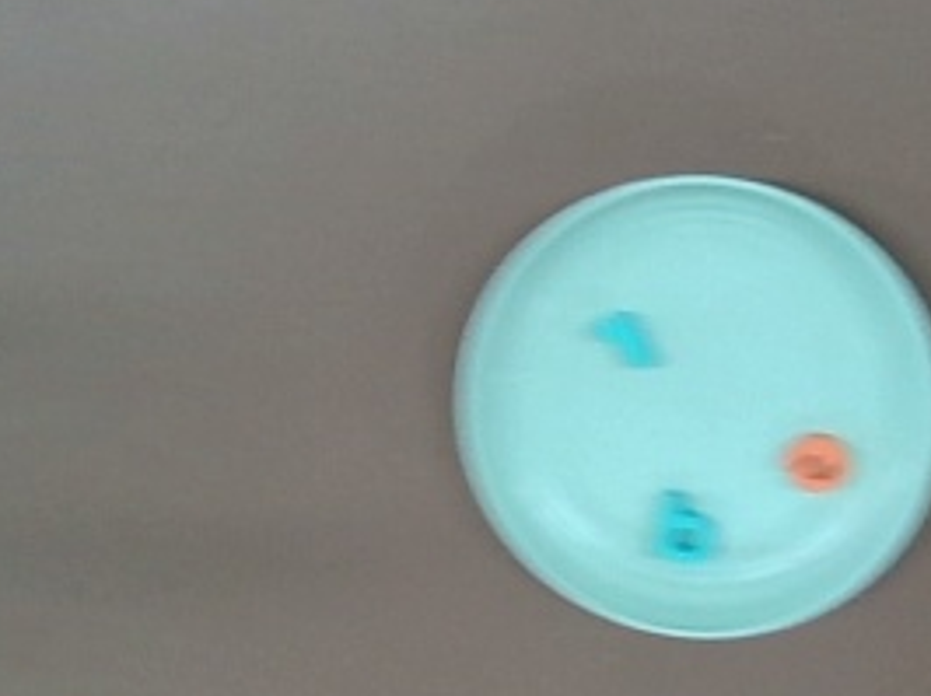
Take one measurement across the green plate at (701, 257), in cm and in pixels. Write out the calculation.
Real size ≈ 19.8 cm
Edges: (703, 176), (703, 638)
Apparent size = 638 - 176 = 462 px
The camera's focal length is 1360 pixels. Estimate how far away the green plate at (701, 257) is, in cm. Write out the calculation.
Distance from the camera = focal length * real size / apparent size = 1360 * 19.8 / 462 = 58.3 cm
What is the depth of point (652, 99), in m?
0.539
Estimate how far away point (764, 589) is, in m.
0.595
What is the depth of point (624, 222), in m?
0.548
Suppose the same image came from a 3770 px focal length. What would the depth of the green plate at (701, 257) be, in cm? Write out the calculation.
Distance from the camera = focal length * real size / apparent size = 3770 * 19.8 / 462 = 161.6 cm
